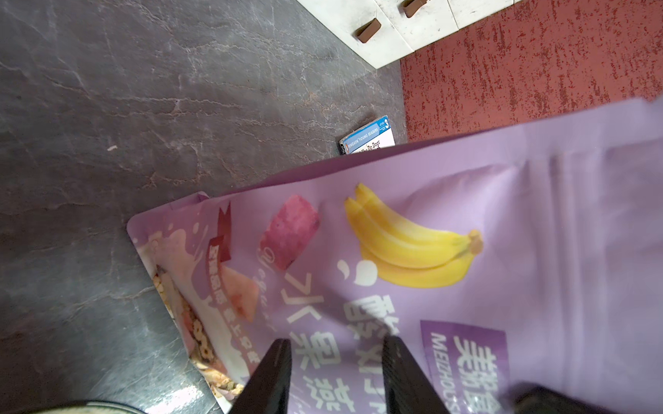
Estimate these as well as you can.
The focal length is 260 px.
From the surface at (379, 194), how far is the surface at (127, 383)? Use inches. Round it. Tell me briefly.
The 3D distance between the surface at (379, 194) and the surface at (127, 383) comes to 7 in.

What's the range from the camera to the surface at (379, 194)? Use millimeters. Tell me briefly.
The camera sees the surface at (379, 194) at a depth of 82 mm.

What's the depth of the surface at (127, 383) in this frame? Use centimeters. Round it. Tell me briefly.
In camera coordinates, the surface at (127, 383) has a depth of 16 cm.

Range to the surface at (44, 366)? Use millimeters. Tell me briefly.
The camera is separated from the surface at (44, 366) by 132 mm.

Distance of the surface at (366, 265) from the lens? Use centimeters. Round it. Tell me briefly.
The distance between the lens and the surface at (366, 265) is 9 cm.

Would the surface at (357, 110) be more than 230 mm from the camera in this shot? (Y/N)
Y

